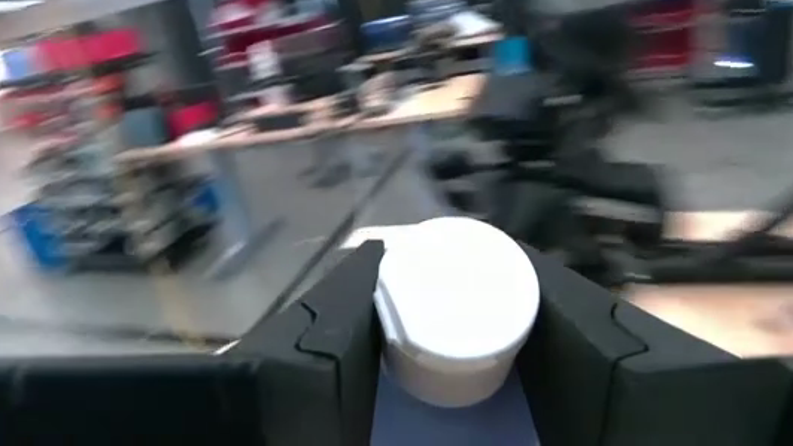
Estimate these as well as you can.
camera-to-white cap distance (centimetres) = 8
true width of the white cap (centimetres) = 3
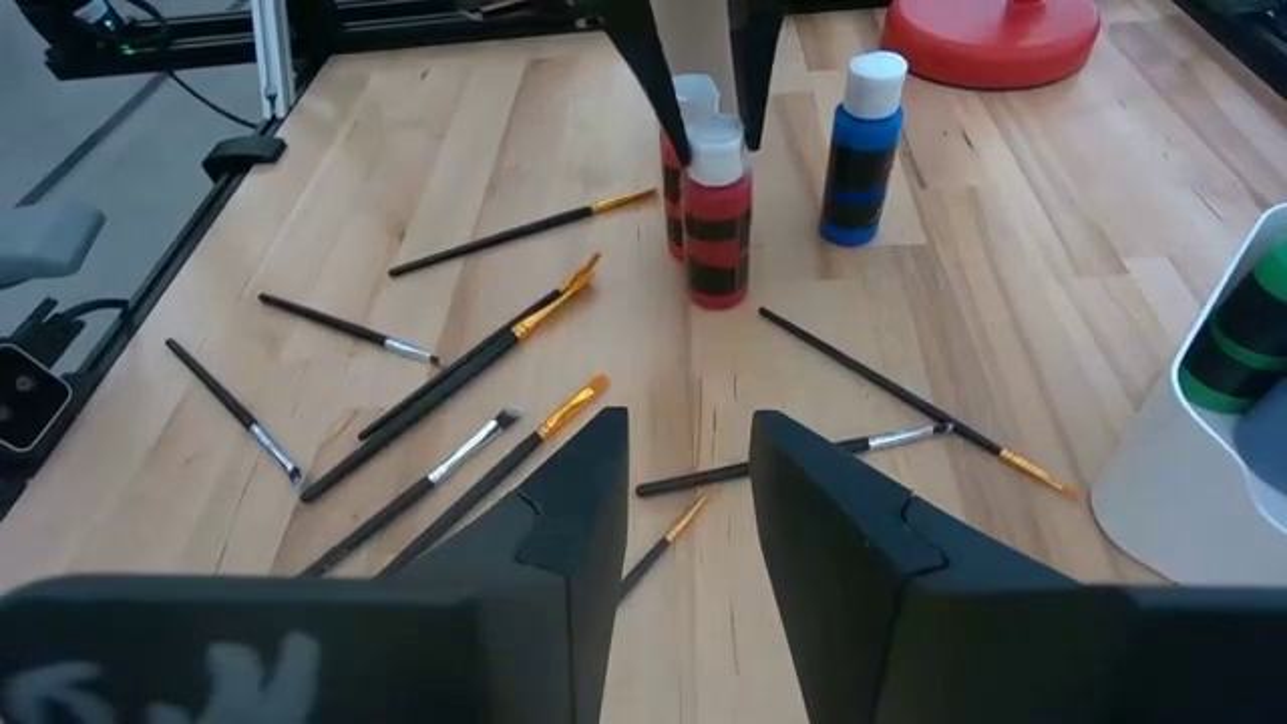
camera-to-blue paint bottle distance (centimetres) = 33
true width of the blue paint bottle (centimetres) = 3
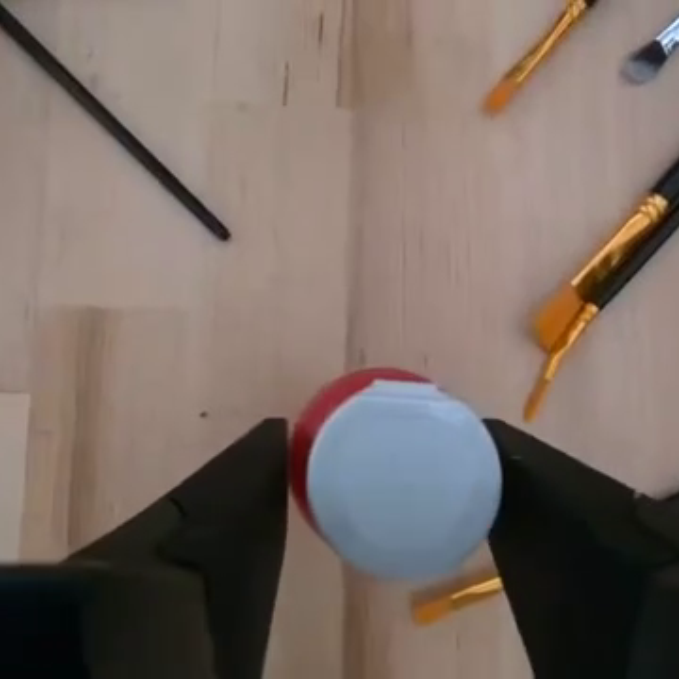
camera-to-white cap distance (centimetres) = 8
